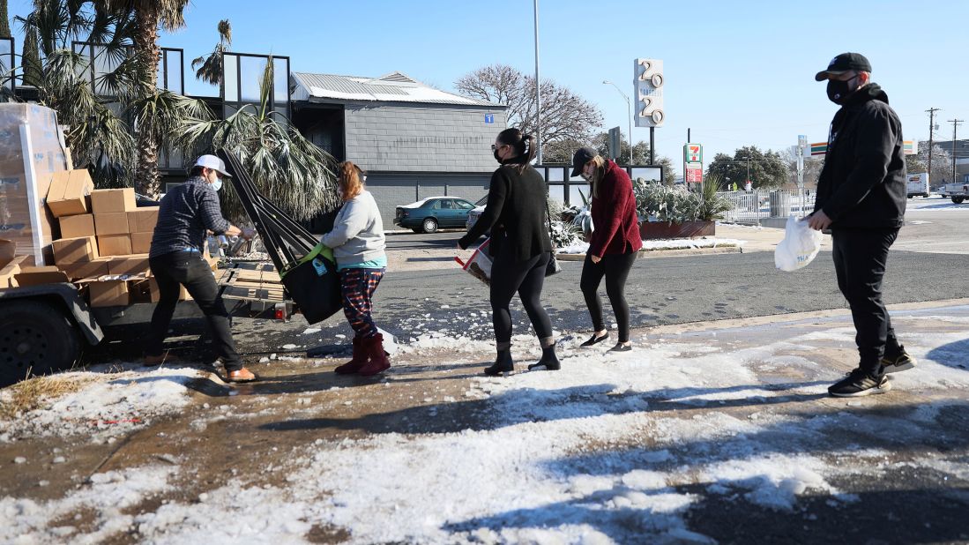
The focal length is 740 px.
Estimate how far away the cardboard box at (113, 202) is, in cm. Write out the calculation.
Edge pixels: (90, 201), (136, 199)
Real span ≈ 35.1 cm
Span in the image = sqrt((136 - 90)^2 + (201 - 199)^2) = 46 px
Depth = focal length * real span / span in the image = 740 * 35.1 / 46 = 564.7 cm
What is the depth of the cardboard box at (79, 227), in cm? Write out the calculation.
Edge pixels: (59, 228), (94, 224)
Real span ≈ 26.9 cm
Span in the image = sqrt((94 - 59)^2 + (228 - 224)^2) = 35 px
Depth = focal length * real span / span in the image = 740 * 26.9 / 35 = 568.7 cm
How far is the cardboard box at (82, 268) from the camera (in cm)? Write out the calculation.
Edge pixels: (62, 270), (111, 258)
Real span ≈ 37.9 cm
Span in the image = sqrt((111 - 62)^2 + (270 - 258)^2) = 50 px
Depth = focal length * real span / span in the image = 740 * 37.9 / 50 = 560.9 cm
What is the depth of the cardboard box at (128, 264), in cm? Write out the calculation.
Edge pixels: (107, 267), (148, 263)
Real span ≈ 31.4 cm
Span in the image = sqrt((148 - 107)^2 + (267 - 263)^2) = 41 px
Depth = focal length * real span / span in the image = 740 * 31.4 / 41 = 566.7 cm
